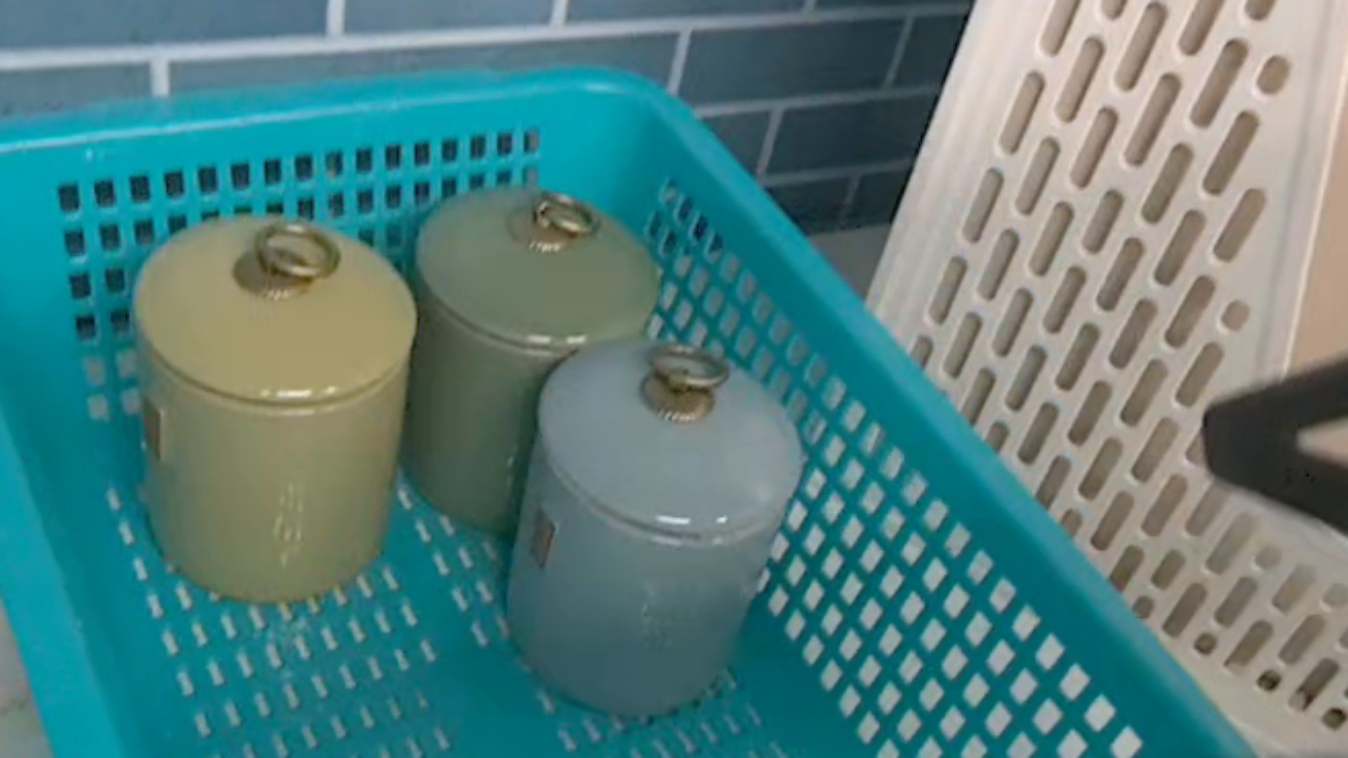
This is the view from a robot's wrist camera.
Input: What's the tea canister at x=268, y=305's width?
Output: 73mm
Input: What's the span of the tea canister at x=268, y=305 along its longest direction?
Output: 112mm
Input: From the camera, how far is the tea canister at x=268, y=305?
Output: 395mm
